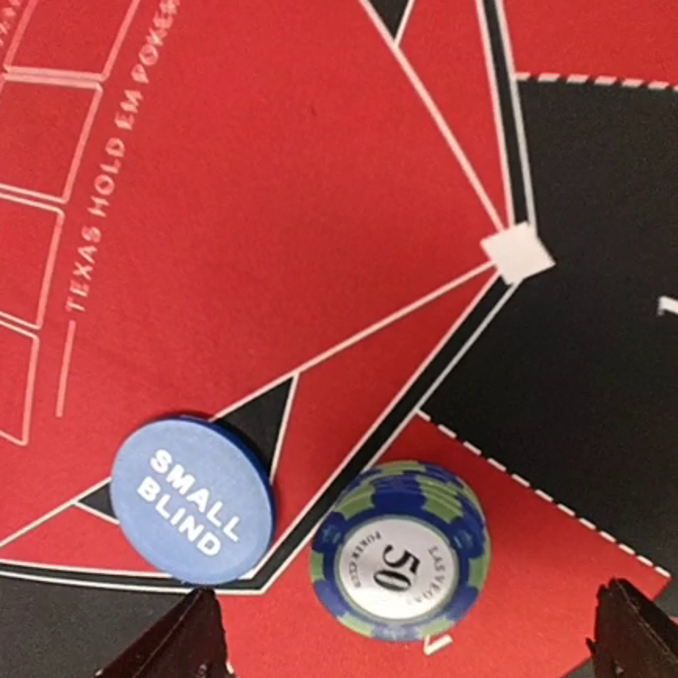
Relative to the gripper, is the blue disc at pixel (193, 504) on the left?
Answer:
yes
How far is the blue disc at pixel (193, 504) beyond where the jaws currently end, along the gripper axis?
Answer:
roughly 3.8 centimeters
